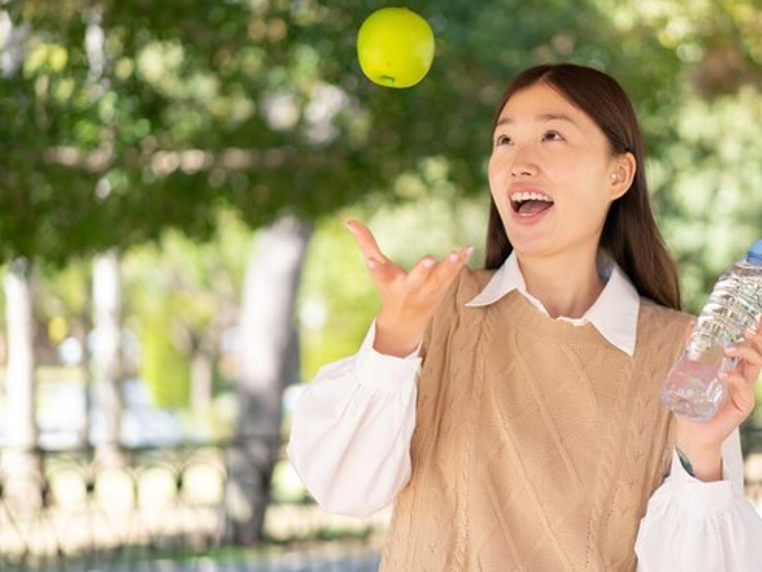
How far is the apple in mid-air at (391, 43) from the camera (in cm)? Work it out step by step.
Opposite edges: (395, 7), (395, 88)
Real span: about 16.0 cm
Span in pixels = 88 - 7 = 81 px
Focal length: about 1580 px
Depth = focal length * real span / span in pixels = 1580 * 16.0 / 81 = 312.1 cm
